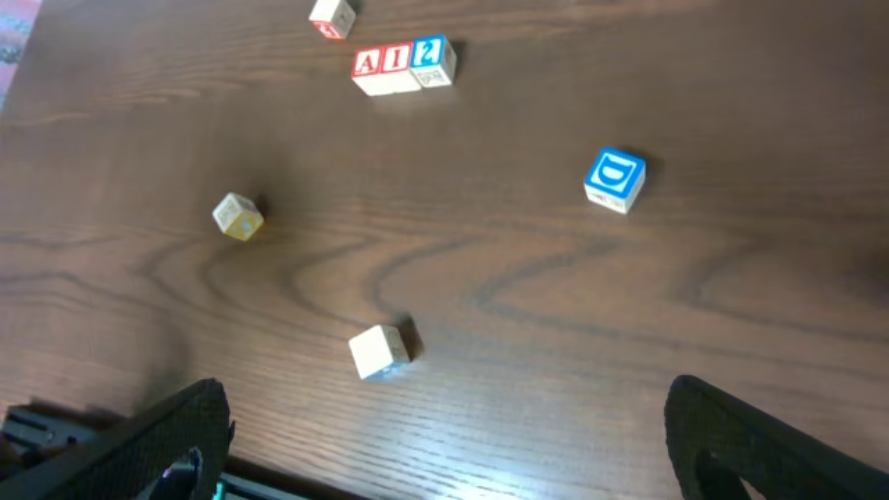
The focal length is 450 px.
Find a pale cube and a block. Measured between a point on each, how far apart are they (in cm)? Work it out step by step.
Pale cube: at (335, 21), depth: about 44.6 cm
Block: at (381, 356), depth: about 32.4 cm
Gap across the image: about 30.9 cm
Depth gap = 44.6 - 32.4 = 12.2 cm
Total distance = sqrt(gap across the image^2 + depth gap^2) = sqrt(30.9^2 + 12.2^2) = 33.2 cm
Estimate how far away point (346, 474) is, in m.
0.34
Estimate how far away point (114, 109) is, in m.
0.62
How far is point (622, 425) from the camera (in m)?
0.28
